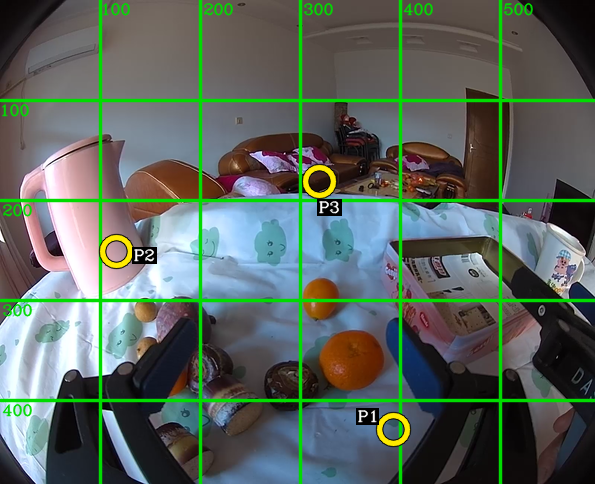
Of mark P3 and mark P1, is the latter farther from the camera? No
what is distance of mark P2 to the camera About 9.9 inches from the camera.
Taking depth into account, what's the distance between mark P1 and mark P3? Around 97.5 inches.
